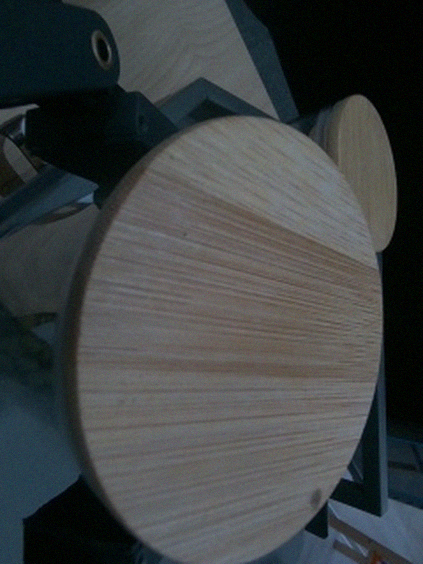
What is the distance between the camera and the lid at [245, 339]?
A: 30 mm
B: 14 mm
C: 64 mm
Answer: C: 64 mm
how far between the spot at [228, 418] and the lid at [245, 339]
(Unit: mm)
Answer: 13 mm
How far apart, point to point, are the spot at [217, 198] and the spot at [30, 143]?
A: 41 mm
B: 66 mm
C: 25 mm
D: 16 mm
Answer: A: 41 mm
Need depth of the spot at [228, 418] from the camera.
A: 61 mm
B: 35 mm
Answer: A: 61 mm
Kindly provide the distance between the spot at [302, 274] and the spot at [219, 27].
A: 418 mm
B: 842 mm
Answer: A: 418 mm
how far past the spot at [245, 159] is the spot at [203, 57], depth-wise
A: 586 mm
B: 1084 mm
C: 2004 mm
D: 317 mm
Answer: D: 317 mm
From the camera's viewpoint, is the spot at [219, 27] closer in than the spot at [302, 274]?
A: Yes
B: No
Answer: B: No
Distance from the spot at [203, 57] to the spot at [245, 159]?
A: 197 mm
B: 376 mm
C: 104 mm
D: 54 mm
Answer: B: 376 mm
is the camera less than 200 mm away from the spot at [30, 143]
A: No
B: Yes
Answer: B: Yes
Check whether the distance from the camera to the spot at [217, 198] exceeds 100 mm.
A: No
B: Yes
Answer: A: No
